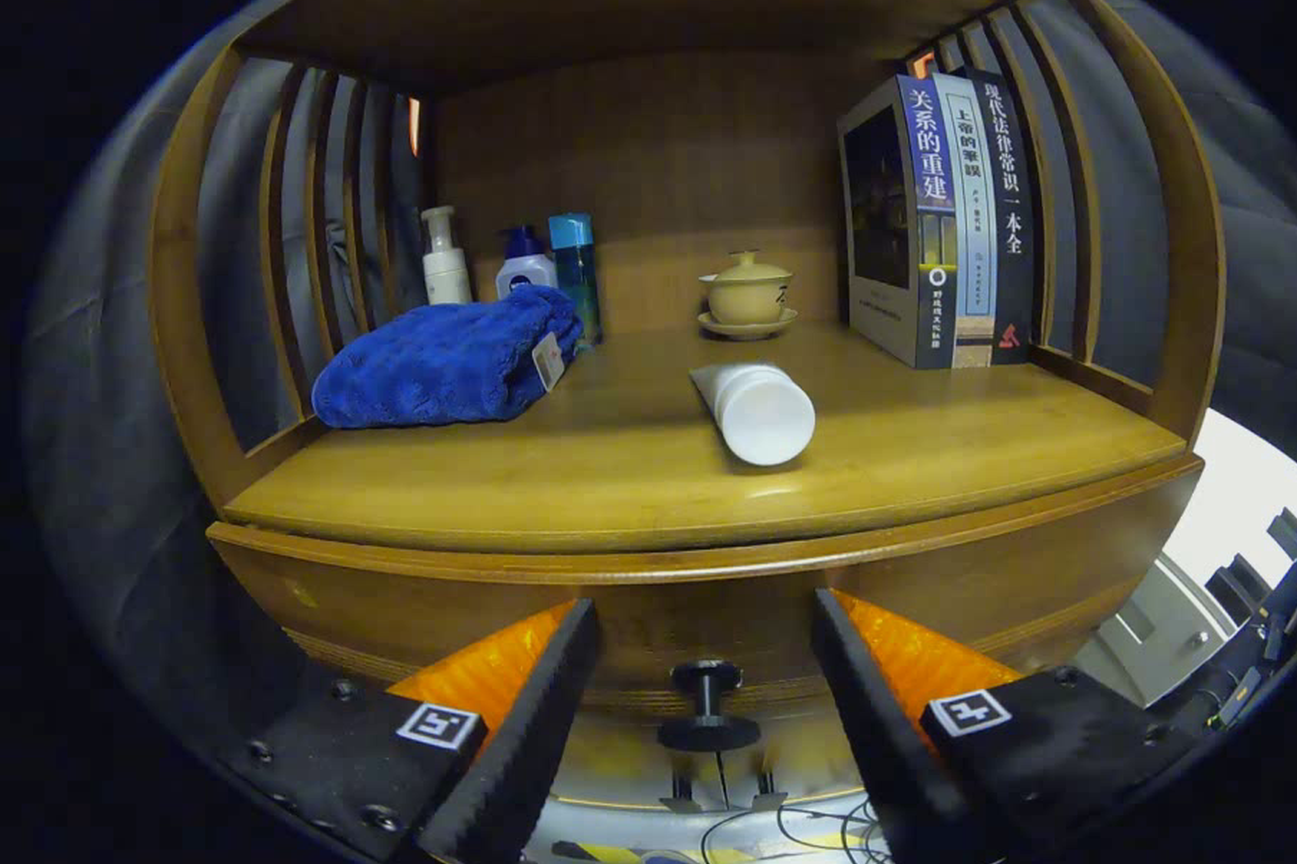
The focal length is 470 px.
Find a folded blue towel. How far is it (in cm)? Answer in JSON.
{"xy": [444, 376], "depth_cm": 24.6}
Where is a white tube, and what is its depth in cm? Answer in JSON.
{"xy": [756, 411], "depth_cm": 18.0}
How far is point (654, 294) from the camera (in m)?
0.48
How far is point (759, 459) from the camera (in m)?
0.18
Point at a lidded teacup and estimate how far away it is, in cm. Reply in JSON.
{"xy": [749, 293], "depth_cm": 38.5}
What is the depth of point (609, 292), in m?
0.48
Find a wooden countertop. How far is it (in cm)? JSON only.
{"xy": [630, 475], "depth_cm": 18.8}
